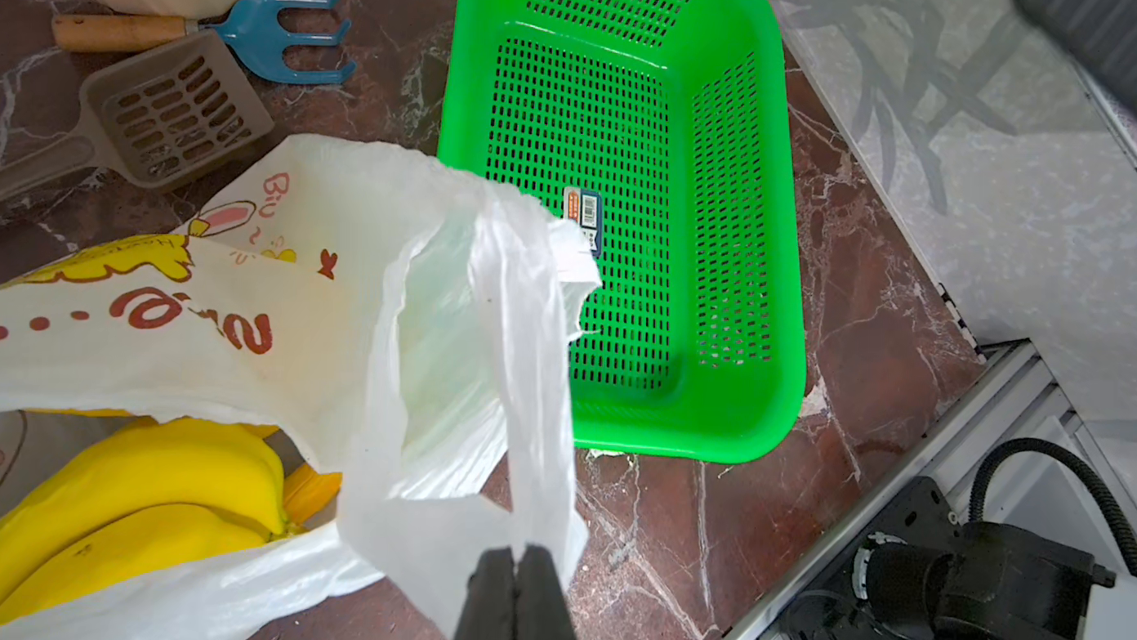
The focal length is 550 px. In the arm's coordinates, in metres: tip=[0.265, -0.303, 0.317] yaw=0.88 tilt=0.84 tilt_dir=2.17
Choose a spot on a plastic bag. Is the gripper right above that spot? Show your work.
Plastic bag: pixel (243, 304)
Going straight down, the gripper lands at: (385, 496)
Gap right in the picture ≈ -0.077 m
Gap up in the picture ≈ 0.080 m
Picture right, in the arm's axes = (cos(yaw), sin(yaw)) = (cos(0.88), sin(0.88)) = (0.637, 0.771)
Picture up, in the arm's axes = (-sin(yaw), cos(yaw)) = (-0.771, 0.637)
Move = gap right × picture right + gap up × picture up = -0.077 × (0.637, 0.771) + 0.080 × (-0.771, 0.637) = (-0.111, -0.008) m
Target = tip + move = (0.265, -0.303) + (-0.111, -0.008) = (0.154, -0.311) m
Distance to move = √((-0.111)² + (-0.008)²) = 0.111 m
Lined up (within 0.02 m)? 0.111 ≥ 0.02, so no
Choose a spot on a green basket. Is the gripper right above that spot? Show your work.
Green basket: pixel (724, 204)
Going straight down, the gripper lands at: (385, 496)
Gap right in the picture ≈ 0.253 m
Gap up in the picture ≈ 0.207 m
Picture right, in the arm's axes = (cos(yaw), sin(yaw)) = (cos(0.88), sin(0.88)) = (0.637, 0.771)
Picture up, in the arm's axes = (-sin(yaw), cos(yaw)) = (-0.771, 0.637)
Move = gap right × picture right + gap up × picture up = 0.253 × (0.637, 0.771) + 0.207 × (-0.771, 0.637) = (0.002, 0.327) m
Target = tip + move = (0.265, -0.303) + (0.002, 0.327) = (0.267, 0.024) m
Distance to move = √(0.002² + 0.327²) = 0.327 m
Lined up (within 0.02 m)? 0.327 ≥ 0.02, so no
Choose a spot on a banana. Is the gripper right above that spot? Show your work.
Banana: pixel (139, 498)
Going straight down, the gripper lands at: (385, 496)
Gap right in the picture ≈ -0.105 m
Gap up in the picture ≈ 0.006 m
Picture right, in the arm's axes = (cos(yaw), sin(yaw)) = (cos(0.88), sin(0.88)) = (0.637, 0.771)
Picture up, in the arm's axes = (-sin(yaw), cos(yaw)) = (-0.771, 0.637)
Move = gap right × picture right + gap up × picture up = -0.105 × (0.637, 0.771) + 0.006 × (-0.771, 0.637) = (-0.072, -0.077) m
Target = tip + move = (0.265, -0.303) + (-0.072, -0.077) = (0.193, -0.380) m
Distance to move = √((-0.072)² + (-0.077)²) = 0.105 m
Lined up (within 0.02 m)? 0.105 ≥ 0.02, so no
